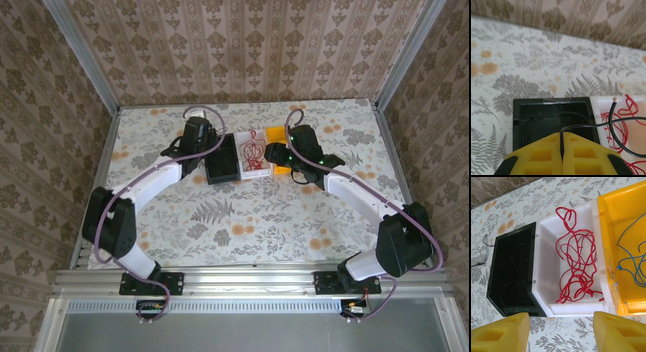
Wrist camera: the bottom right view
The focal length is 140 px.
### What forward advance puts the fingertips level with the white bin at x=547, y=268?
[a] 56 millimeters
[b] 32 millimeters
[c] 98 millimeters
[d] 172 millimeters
[d]

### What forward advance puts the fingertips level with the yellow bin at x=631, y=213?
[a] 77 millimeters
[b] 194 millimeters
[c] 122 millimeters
[b]

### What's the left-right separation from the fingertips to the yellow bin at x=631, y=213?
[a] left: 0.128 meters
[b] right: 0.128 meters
[b]

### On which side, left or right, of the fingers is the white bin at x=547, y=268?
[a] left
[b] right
[a]

